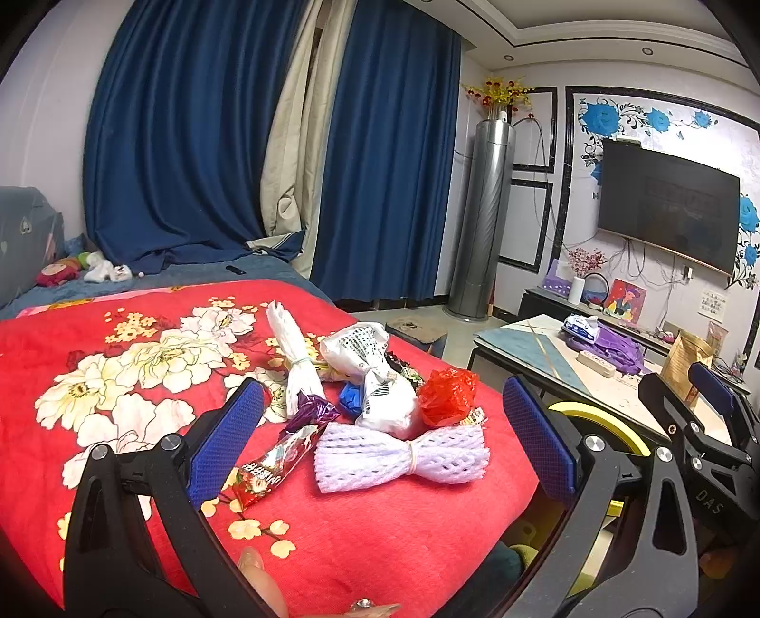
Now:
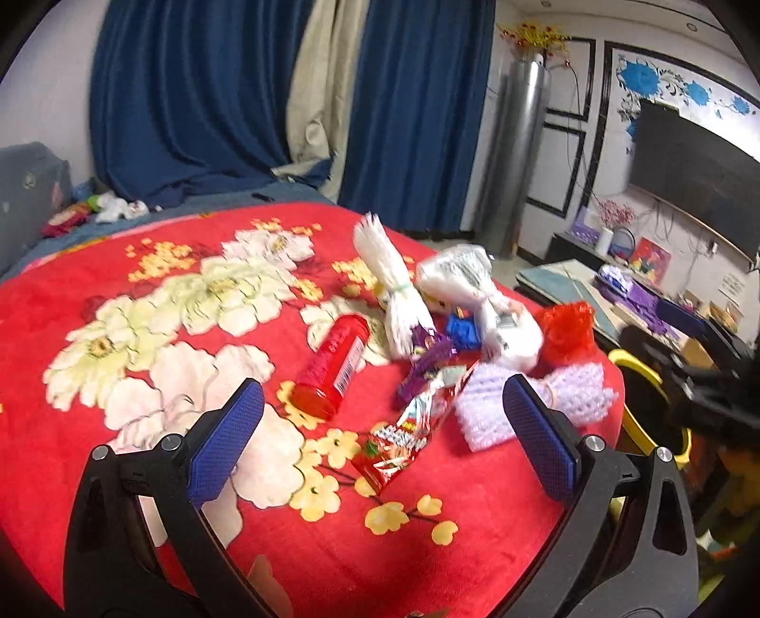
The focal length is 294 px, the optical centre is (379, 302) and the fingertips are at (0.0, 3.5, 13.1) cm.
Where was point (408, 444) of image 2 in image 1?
[267, 478]
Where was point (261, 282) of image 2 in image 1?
[200, 353]
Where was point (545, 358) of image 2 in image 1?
[422, 420]
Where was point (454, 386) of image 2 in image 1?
[305, 440]
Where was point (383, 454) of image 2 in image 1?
[246, 482]
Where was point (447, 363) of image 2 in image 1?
[311, 422]
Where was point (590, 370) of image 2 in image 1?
[463, 431]
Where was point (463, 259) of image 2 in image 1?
[356, 336]
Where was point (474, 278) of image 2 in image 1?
[362, 352]
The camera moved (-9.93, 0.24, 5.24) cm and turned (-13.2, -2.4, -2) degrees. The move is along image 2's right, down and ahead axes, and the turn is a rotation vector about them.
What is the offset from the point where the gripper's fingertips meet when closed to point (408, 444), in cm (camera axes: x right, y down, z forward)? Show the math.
Match in image 1: (267, 478)
Lens distortion: too large to triangulate
Depth ≈ 15.6 cm
Right of the camera ≈ 1.7 cm
Down from the camera ≈ 8.2 cm
From the fingertips = (right, down, depth) - fingertips = (1.7, 8.2, 15.6) - (0.0, 3.5, 13.1) = (1.7, 4.7, 2.5) cm
Would closing now pinch that exact spot? no
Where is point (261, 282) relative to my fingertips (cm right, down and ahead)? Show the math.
Match in image 1: (200, 353)
Lens distortion: too large to triangulate
Depth ≈ 31.3 cm
Right of the camera ≈ -13.5 cm
Down from the camera ≈ -2.3 cm
From the fingertips = (right, down, depth) - fingertips = (-13.5, -2.3, 31.3) - (0.0, 3.5, 13.1) = (-13.5, -5.8, 18.2) cm
Would closing now pinch that exact spot? no
